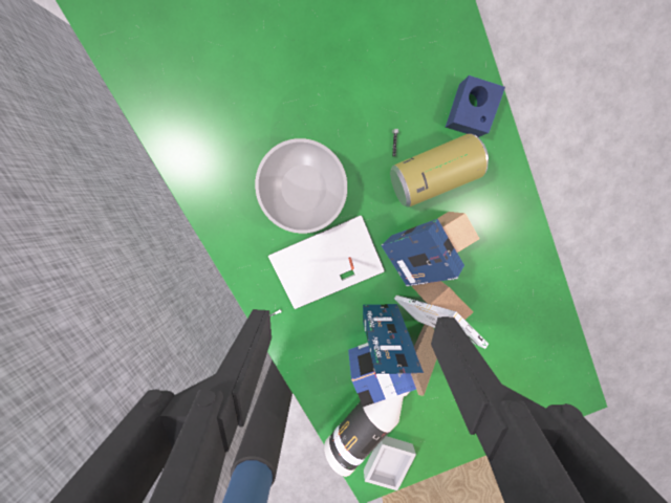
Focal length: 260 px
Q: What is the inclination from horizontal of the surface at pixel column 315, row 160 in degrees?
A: 37
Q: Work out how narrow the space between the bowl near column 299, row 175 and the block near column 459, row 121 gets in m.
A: 0.17
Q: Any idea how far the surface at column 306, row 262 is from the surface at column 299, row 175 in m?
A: 0.14
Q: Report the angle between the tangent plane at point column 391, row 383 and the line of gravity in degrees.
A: 90
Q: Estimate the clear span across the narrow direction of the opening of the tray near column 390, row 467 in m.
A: 0.06
